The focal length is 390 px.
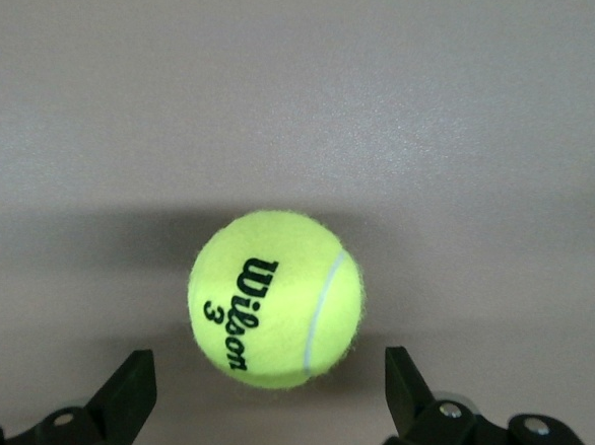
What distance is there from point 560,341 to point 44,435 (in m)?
0.208

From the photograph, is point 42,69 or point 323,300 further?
point 42,69

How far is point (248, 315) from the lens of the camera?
12.9 cm

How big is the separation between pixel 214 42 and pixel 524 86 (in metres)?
0.143

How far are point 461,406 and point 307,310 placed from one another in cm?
5.2

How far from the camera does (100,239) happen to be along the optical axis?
0.608 ft

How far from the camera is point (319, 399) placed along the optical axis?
190 mm

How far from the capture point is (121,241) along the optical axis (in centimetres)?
18.5

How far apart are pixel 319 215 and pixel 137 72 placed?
0.107 meters

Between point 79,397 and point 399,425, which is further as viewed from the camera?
point 79,397

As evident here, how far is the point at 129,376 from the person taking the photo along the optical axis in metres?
0.129

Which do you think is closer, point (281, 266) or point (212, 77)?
point (281, 266)

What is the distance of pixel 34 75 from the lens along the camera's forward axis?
0.179m

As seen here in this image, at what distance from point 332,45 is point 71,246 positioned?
0.154 meters

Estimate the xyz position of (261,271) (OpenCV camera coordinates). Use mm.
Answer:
(-12, 16, 131)

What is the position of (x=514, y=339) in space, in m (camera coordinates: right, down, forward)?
(0.103, 0.055, 0.186)

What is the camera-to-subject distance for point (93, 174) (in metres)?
0.183

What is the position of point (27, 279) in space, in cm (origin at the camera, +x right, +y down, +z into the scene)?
(-13.0, 2.7, 18.7)

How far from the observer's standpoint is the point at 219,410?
0.192 metres

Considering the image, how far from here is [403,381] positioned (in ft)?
0.408

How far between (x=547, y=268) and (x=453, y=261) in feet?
0.147
